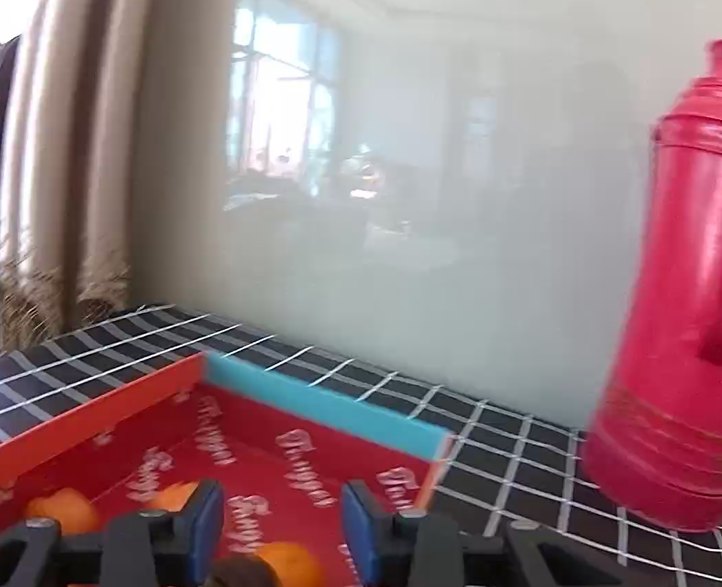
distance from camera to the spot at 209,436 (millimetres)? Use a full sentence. The spot at 209,436 has a depth from the camera of 318 millimetres.
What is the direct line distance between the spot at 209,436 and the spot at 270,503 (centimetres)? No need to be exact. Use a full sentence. In the real scene, the spot at 209,436 and the spot at 270,503 are separated by 8 centimetres, point to point.
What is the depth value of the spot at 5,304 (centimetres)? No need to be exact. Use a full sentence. The estimated depth of the spot at 5,304 from the camera is 54 centimetres.
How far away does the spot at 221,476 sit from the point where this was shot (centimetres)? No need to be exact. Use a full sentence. The range from the camera to the spot at 221,476 is 28 centimetres.
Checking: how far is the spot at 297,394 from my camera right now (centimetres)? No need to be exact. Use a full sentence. Seen from the camera, the spot at 297,394 lies at a depth of 30 centimetres.
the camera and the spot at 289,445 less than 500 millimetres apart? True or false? True.
